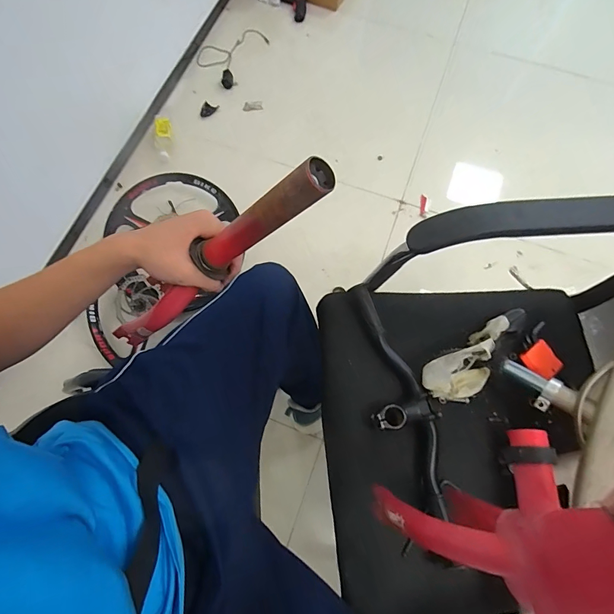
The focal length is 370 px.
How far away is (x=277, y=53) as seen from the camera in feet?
4.83

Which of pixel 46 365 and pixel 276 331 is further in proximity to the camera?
pixel 46 365

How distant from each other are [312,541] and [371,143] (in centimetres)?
124.4

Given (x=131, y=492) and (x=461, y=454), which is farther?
(x=461, y=454)

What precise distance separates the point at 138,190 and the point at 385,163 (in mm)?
824

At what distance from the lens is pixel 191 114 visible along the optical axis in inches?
53.16

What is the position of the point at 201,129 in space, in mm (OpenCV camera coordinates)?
(-394, -654, 1359)

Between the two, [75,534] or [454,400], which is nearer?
[75,534]

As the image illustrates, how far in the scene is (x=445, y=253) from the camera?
47.27 inches

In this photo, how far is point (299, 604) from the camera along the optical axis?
502 millimetres

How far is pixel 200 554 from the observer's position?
45.9 centimetres

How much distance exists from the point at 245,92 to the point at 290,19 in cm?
43.0

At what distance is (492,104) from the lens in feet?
4.71

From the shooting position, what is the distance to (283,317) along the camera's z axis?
599 mm

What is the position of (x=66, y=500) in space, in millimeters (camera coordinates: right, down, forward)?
(-224, 180, 328)

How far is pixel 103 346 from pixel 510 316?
3.264 ft

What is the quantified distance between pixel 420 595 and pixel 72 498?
1.513 ft

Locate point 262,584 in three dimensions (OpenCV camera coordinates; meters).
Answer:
(-0.063, 0.382, 0.506)

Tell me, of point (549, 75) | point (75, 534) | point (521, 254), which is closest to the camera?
point (75, 534)

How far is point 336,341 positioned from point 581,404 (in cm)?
33.5

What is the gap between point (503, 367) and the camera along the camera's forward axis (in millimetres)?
574

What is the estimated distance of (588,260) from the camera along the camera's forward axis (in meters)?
1.16

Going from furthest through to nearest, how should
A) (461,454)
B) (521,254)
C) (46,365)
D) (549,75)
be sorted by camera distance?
1. (549,75)
2. (521,254)
3. (46,365)
4. (461,454)
